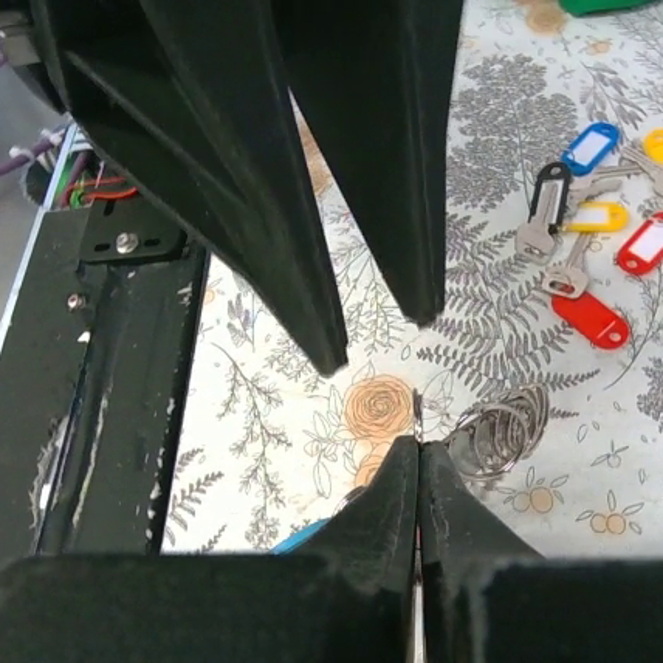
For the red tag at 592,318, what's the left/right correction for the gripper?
Right 0.093 meters.
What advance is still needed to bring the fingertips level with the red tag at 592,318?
0.160 meters.
